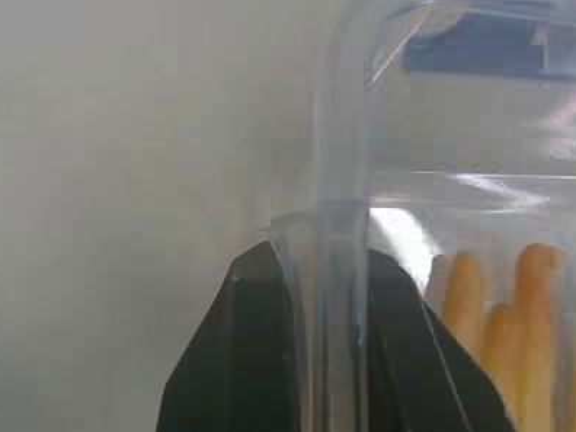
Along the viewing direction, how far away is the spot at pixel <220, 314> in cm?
7.3 cm.

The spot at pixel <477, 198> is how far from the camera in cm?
13.0 cm.

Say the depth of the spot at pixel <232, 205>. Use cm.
12.6 cm.

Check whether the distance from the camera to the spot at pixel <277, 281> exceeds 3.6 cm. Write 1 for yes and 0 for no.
1

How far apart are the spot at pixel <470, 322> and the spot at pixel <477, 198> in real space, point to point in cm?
2.8 cm.

